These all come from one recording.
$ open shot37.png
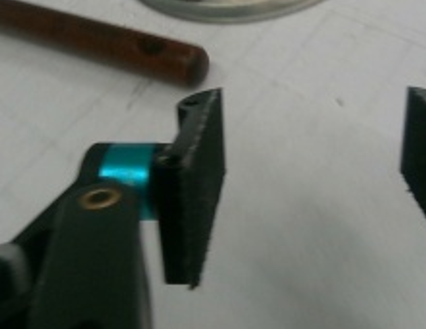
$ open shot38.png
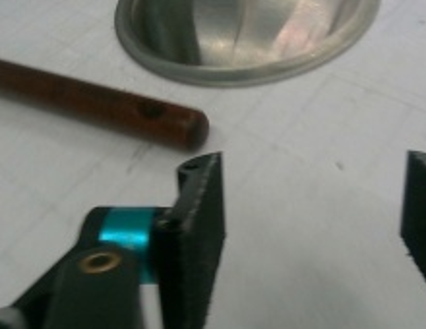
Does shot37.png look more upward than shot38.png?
No
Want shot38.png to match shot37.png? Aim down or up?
Down
